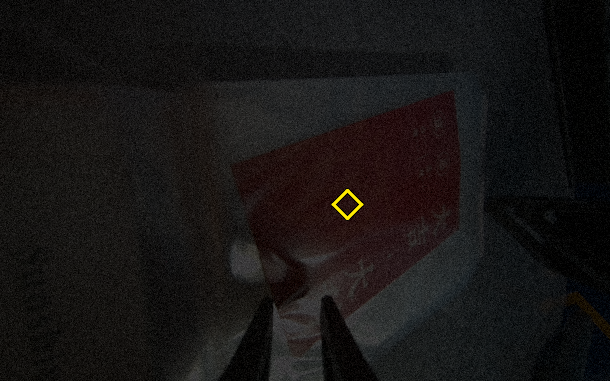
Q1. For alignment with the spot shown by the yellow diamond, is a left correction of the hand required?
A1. No

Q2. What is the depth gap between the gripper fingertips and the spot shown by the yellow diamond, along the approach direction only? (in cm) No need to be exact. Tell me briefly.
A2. 3 centimeters along the approach axis.

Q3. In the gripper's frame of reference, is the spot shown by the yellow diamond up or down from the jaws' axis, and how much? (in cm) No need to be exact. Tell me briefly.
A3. Target offset 3 centimeters up.

